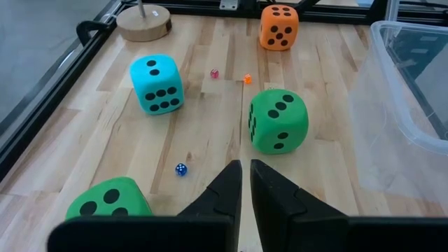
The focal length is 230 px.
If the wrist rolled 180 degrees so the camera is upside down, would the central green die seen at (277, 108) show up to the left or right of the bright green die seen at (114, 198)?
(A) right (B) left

B

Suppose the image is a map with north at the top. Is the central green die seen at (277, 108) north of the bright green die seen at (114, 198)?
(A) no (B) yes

B

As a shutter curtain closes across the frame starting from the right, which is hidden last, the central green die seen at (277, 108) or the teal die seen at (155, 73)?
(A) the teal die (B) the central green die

A

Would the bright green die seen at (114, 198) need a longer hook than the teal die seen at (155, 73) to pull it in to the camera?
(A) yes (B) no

B

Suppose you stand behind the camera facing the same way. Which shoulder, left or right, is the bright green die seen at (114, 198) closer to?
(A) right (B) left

B

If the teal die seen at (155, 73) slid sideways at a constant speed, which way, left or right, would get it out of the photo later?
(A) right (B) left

A

